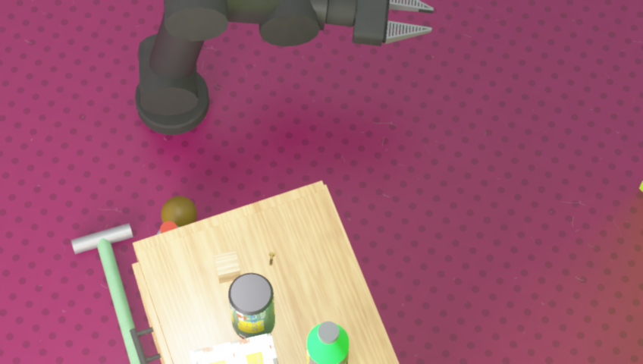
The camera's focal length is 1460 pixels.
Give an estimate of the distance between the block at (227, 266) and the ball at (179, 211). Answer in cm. 46
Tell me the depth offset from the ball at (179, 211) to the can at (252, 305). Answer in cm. -56
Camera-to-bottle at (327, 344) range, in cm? 207
